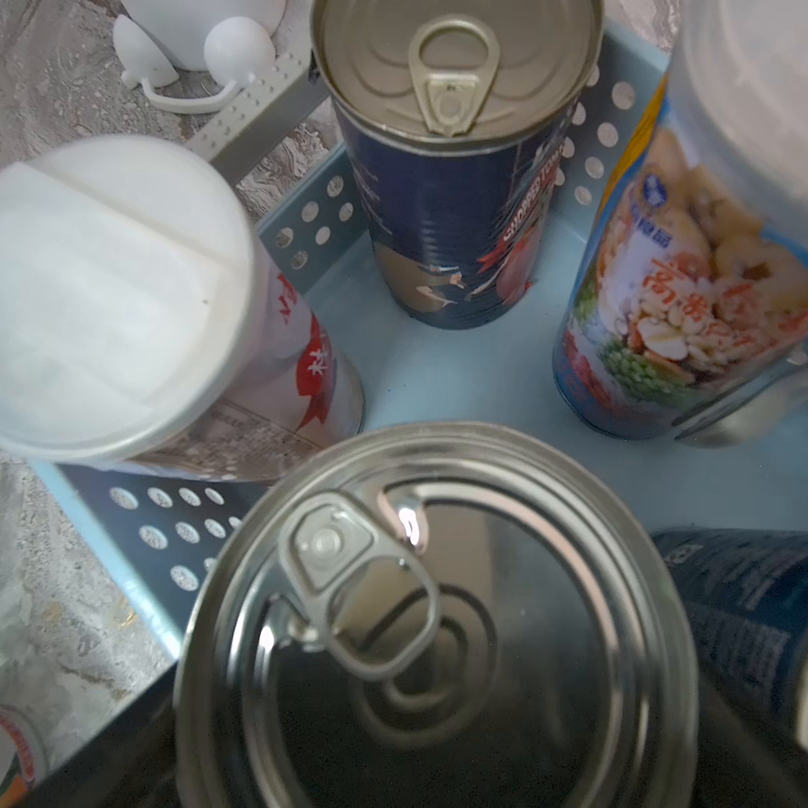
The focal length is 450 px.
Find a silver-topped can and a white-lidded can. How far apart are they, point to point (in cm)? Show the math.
Silver-topped can: at (449, 543), depth ≈ 7.0 cm
White-lidded can: at (130, 346), depth ≈ 8.9 cm
Offset in the image plane ≈ 6.9 cm
Depth offset = 8.9 − 7.0 = 1.9 cm
Straight-line distance = √(offset in the image plane² + depth offset²) = √(6.9² + 1.9²) = 7.2 cm
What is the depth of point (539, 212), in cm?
15.8
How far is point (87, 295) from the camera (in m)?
0.092
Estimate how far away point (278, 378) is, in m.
0.113
